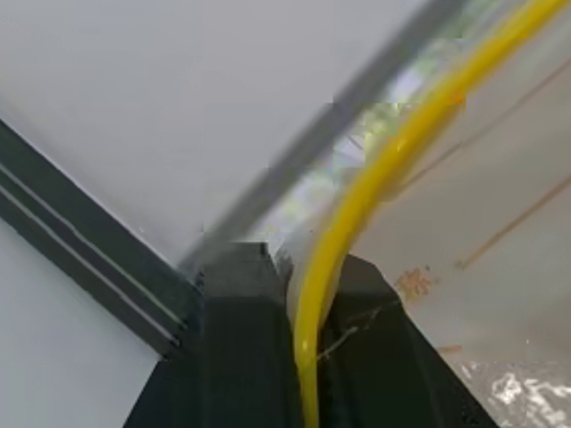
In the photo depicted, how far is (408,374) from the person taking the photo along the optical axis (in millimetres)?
70

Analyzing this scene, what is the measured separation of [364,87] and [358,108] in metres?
0.023

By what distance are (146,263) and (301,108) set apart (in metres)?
0.217

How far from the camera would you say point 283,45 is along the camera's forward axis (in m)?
0.776

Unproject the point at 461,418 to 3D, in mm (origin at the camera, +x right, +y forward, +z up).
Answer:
(14, 68, -17)

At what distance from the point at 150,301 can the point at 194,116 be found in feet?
0.608

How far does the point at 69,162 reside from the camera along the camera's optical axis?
2.485 ft

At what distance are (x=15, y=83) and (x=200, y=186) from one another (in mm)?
205

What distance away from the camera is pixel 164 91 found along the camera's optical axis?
76.3 centimetres

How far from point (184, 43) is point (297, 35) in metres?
0.110

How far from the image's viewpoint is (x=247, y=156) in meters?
0.795

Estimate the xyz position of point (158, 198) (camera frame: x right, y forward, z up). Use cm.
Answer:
(-12.7, 78.4, 1.5)

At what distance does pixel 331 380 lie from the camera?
0.225ft

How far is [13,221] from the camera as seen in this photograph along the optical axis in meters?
0.726

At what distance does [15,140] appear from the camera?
2.393 ft

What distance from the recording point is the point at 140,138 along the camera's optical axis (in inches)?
30.24

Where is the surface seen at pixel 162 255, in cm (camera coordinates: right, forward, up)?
(-12.3, 78.5, -4.1)
